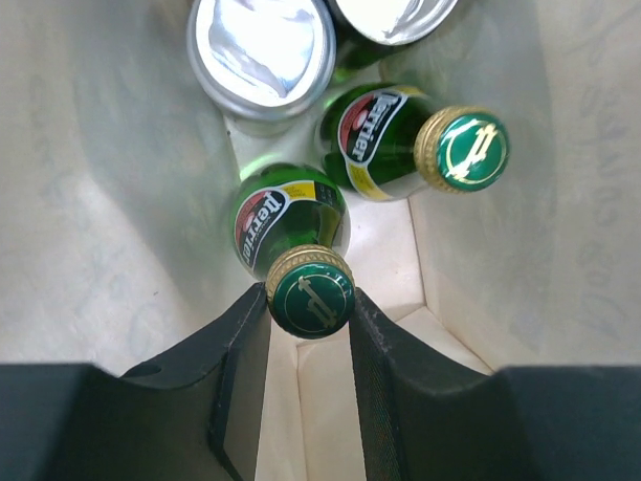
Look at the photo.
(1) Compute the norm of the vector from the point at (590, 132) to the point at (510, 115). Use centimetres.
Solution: They're about 4.5 cm apart.
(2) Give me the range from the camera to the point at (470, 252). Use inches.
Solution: About 9.8 in.
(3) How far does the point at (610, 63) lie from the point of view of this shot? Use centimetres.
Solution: Looks like 12.6 cm.
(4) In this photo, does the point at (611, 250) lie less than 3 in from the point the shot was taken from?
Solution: No
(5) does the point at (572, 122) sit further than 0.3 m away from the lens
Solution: No
